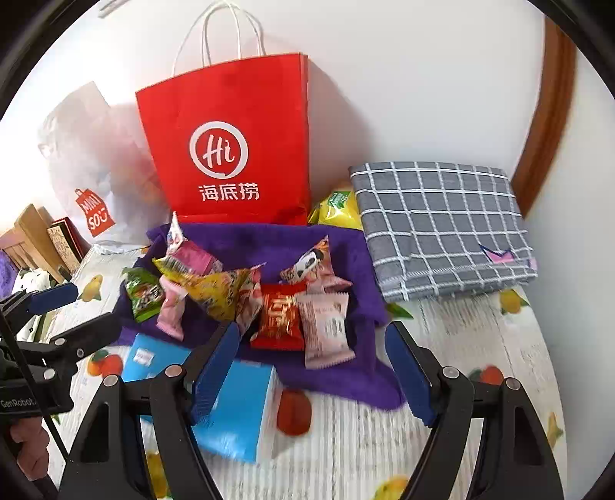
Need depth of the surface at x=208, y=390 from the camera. around 0.071 m
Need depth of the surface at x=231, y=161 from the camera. around 0.277 m
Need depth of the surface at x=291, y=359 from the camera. around 0.238 m
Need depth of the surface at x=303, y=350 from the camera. around 0.244 m
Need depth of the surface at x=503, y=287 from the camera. around 0.290 m
